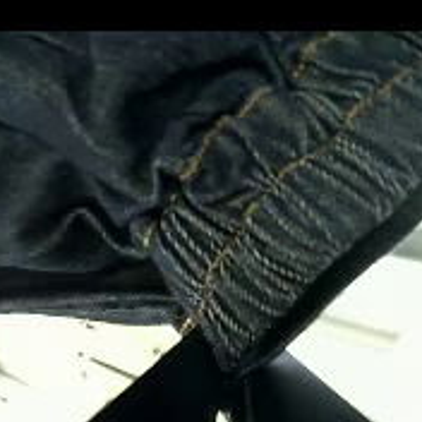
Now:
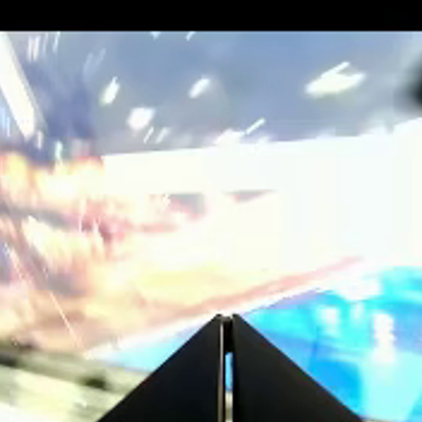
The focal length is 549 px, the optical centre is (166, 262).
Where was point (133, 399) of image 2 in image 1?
on the gripper
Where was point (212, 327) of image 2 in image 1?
on the gripper
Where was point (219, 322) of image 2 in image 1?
on the gripper
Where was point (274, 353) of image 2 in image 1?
on the gripper
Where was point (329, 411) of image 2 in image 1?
on the gripper
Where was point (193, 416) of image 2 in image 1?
on the gripper
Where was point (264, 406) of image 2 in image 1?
on the gripper
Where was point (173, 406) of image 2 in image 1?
on the gripper
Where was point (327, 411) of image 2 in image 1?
on the gripper
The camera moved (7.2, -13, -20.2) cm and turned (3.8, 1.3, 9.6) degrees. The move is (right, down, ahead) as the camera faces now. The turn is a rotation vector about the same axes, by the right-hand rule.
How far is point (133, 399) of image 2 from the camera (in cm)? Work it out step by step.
In image 1: it moves with the camera, so can't triangulate
Depth by eye ≈ 11.2 cm
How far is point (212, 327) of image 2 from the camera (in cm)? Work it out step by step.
In image 1: it moves with the camera, so can't triangulate
Depth by eye ≈ 15.3 cm
